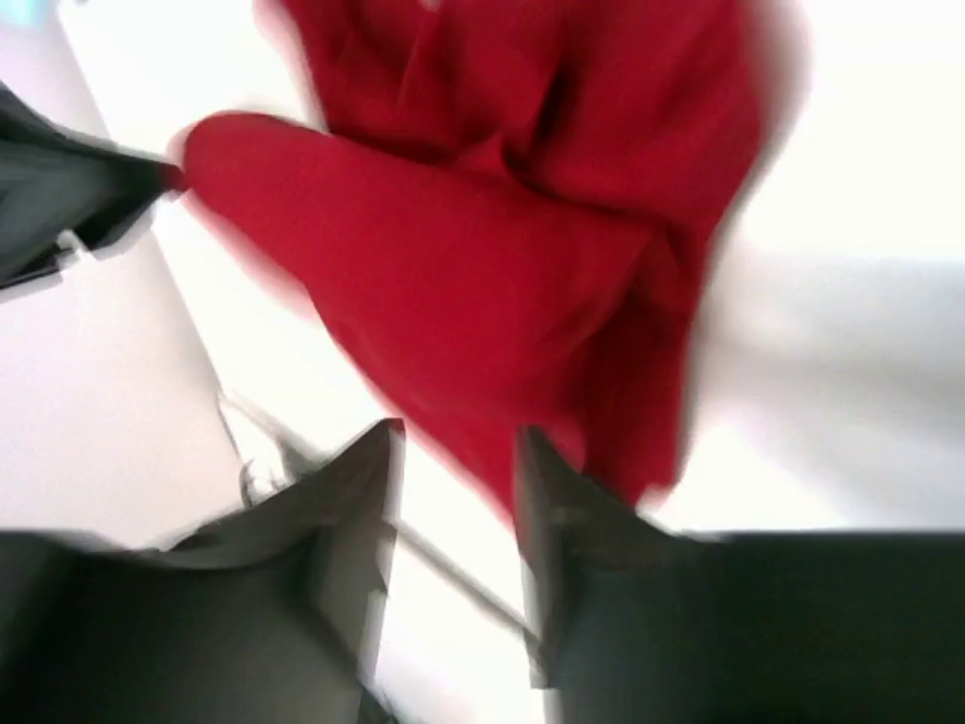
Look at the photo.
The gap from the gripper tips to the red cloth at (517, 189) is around 11.1 centimetres.
